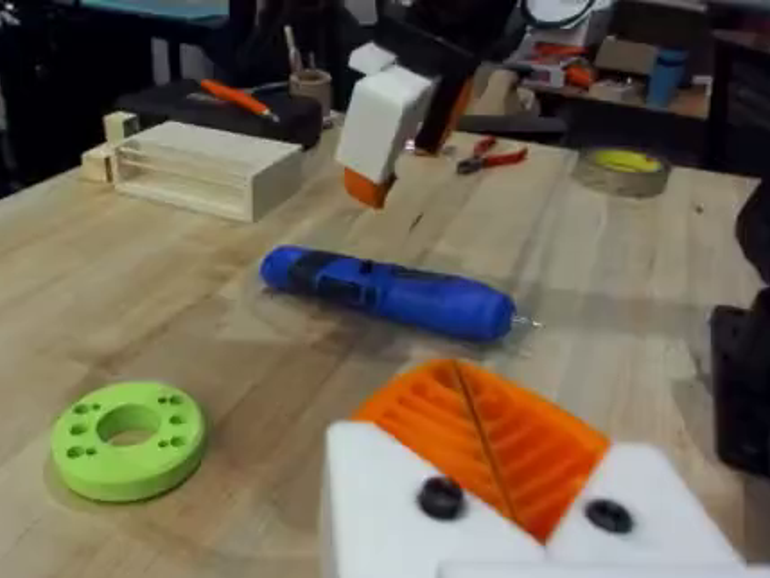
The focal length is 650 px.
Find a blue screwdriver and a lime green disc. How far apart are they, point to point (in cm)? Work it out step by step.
Blue screwdriver: pixel (447, 304), depth ~ 48.4 cm
Lime green disc: pixel (128, 437), depth ~ 40.4 cm
Gap across the image ~ 23.2 cm
Depth gap = 48.4 - 40.4 = 8.0 cm
Straight-line distance = sqrt(gap across the image**2 + depth gap**2) = sqrt(23.2**2 + 8.0**2) = 24.5 cm
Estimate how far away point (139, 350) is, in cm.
48.6
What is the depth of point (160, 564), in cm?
33.2
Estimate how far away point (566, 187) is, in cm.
77.4
